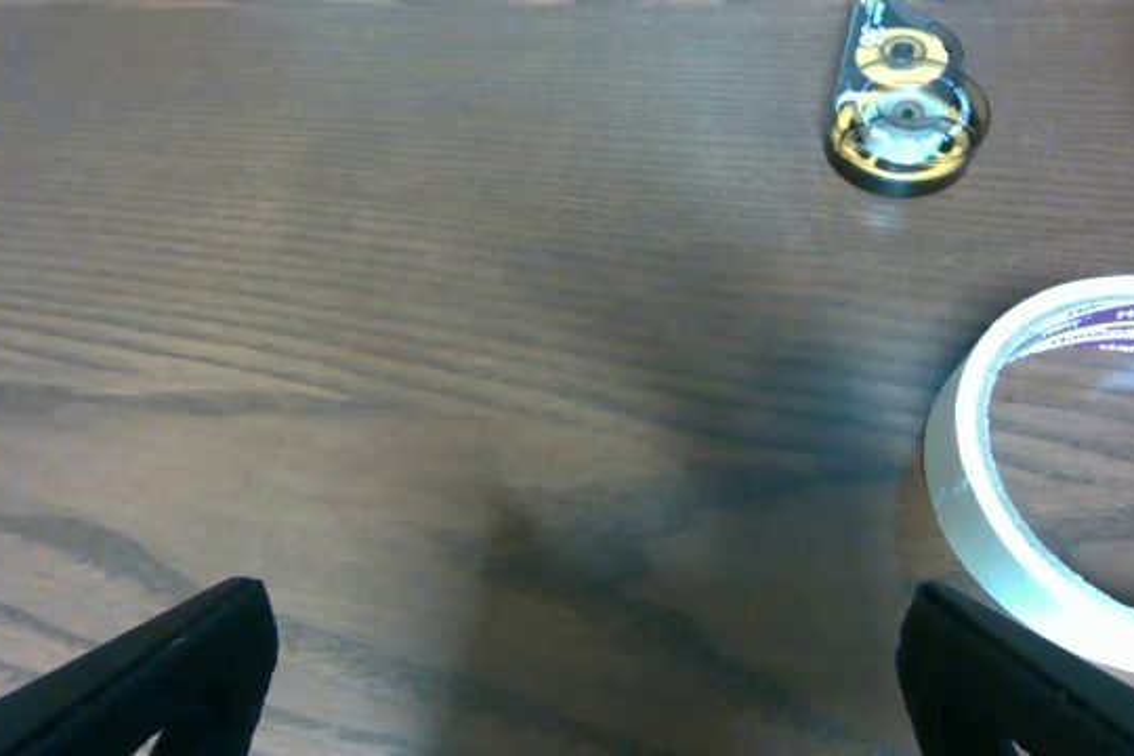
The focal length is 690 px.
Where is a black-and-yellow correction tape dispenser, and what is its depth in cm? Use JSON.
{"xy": [908, 103], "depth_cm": 21.3}
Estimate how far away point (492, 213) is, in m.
0.232
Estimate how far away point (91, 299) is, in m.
0.239
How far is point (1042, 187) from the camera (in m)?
0.209
